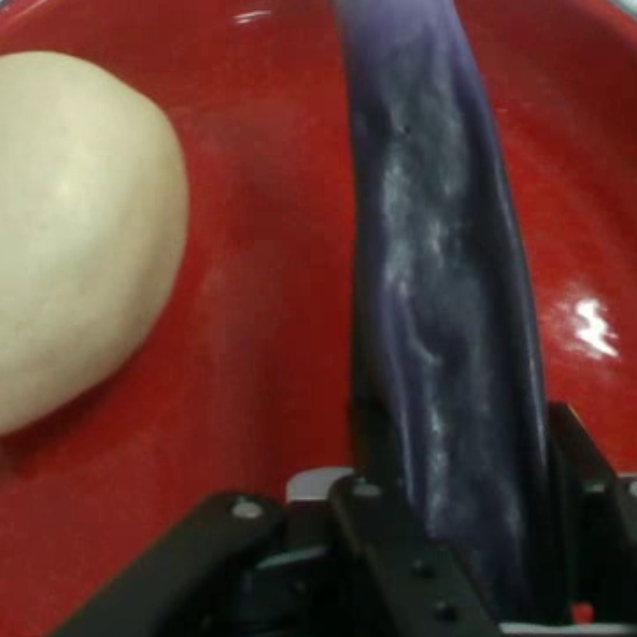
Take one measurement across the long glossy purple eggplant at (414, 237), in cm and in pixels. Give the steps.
Real span: about 2.7 cm
Endpoints: (355, 246), (517, 223)
Apparent span = sqrt((517 - 355)^2 + (246 - 223)^2) = 164 px
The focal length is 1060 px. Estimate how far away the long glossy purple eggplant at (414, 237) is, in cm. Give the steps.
Distance = focal length * real span / apparent span = 1060 * 2.7 / 164 = 17.5 cm
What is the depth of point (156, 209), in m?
0.24
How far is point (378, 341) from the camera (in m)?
0.17
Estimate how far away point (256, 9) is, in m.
0.29
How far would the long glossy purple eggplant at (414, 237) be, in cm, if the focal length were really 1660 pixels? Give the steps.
Distance = focal length * real span / apparent span = 1660 * 2.7 / 164 = 27.3 cm
